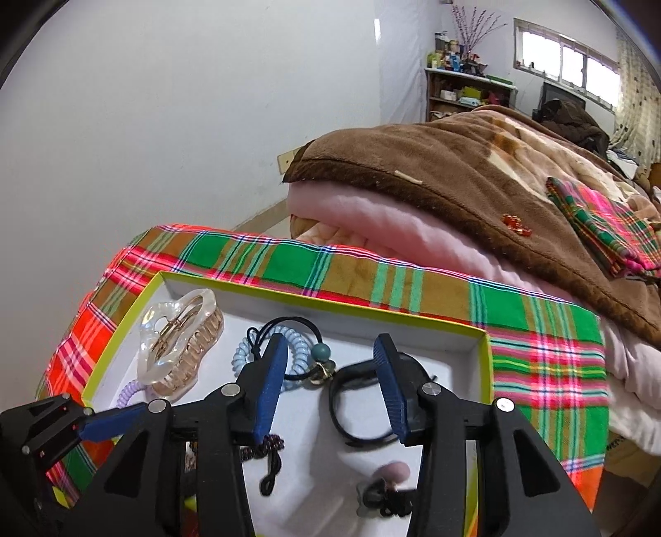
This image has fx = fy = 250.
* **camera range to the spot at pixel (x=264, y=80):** 29.6 inches
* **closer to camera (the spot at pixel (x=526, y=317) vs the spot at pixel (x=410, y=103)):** The spot at pixel (x=526, y=317)
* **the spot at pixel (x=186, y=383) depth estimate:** 6.0 inches
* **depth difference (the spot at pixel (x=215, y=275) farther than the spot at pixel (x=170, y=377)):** 4.1 inches
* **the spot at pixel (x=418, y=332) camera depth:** 6.1 inches
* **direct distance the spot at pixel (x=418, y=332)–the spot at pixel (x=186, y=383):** 6.6 inches
